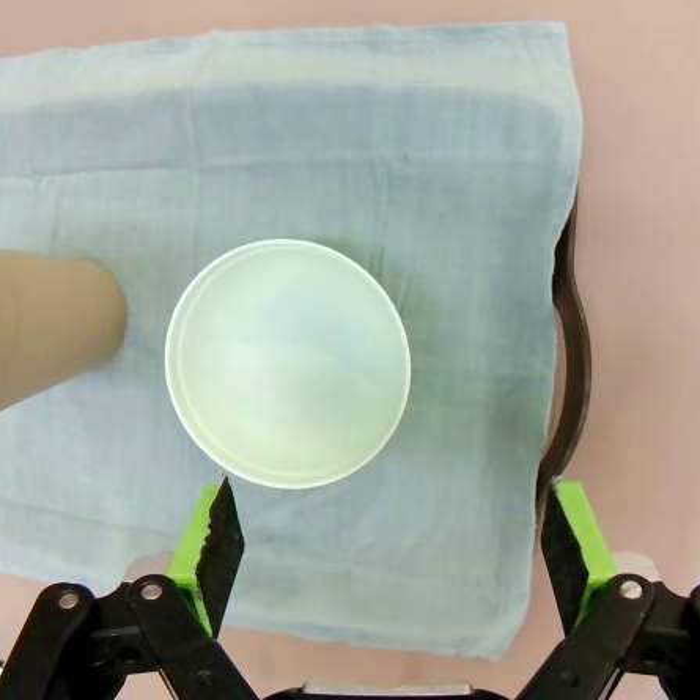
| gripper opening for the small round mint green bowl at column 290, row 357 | 11.3 centimeters |
